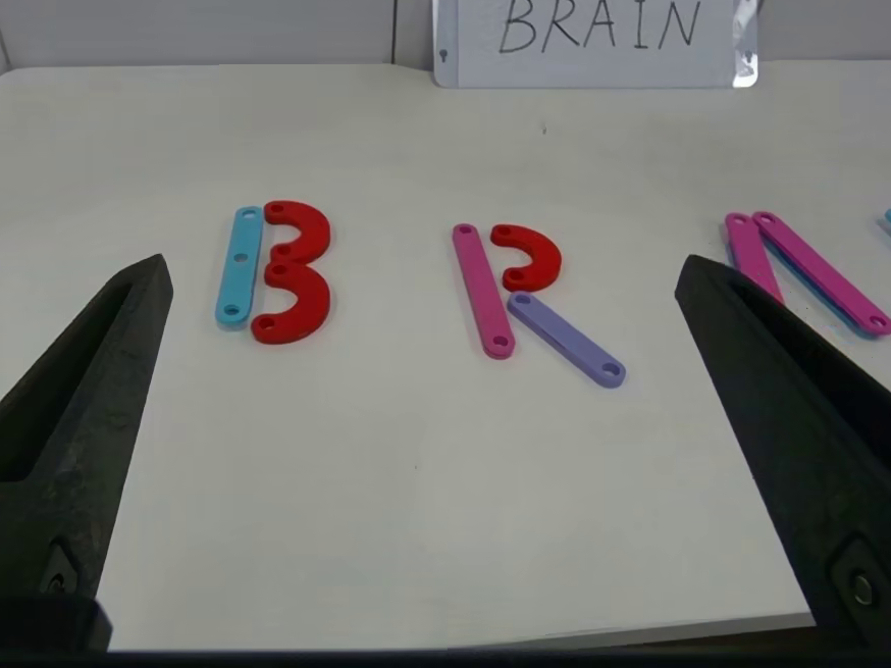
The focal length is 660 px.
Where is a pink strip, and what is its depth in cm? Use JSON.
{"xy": [851, 302], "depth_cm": 41.2}
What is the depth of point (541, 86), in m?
0.654
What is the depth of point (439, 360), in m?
0.379
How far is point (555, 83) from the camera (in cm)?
65.5
